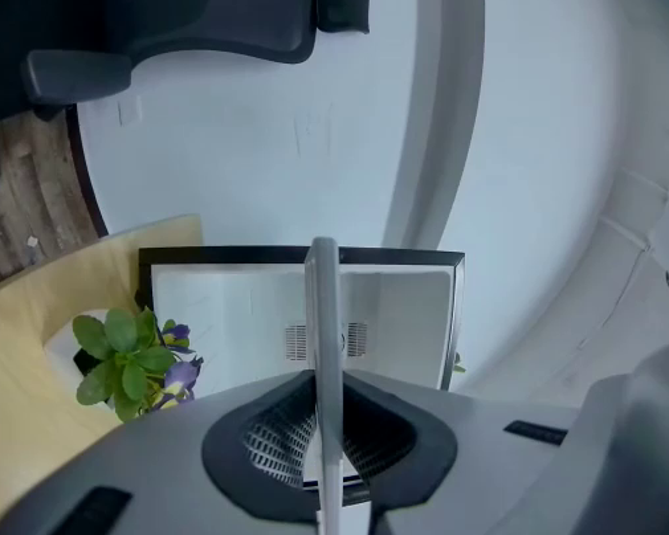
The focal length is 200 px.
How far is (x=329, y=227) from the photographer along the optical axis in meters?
0.733

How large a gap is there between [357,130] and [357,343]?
62.2 cm

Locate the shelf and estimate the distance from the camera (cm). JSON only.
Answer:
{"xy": [325, 375], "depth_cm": 8.2}

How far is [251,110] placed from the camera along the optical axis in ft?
1.537

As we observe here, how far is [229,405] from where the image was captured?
6.4cm

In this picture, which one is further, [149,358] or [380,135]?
[380,135]

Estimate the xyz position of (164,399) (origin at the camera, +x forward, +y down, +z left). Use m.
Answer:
(0.089, 0.086, 0.109)

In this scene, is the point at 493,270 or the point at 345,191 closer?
the point at 345,191

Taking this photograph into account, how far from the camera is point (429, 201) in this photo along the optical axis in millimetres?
712

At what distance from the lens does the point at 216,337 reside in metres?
0.362

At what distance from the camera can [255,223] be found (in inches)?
26.32

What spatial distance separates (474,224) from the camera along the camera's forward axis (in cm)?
67.1

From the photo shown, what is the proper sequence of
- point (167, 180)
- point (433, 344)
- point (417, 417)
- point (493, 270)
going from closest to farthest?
point (417, 417) < point (433, 344) < point (167, 180) < point (493, 270)

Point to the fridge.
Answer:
[302, 321]

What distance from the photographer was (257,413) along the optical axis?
6.0 cm

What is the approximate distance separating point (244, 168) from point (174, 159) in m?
0.243

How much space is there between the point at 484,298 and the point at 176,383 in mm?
1278

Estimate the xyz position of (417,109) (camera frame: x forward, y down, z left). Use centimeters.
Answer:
(53.8, -51.7, -28.0)

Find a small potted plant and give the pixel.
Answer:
[131,362]

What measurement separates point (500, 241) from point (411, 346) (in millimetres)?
764
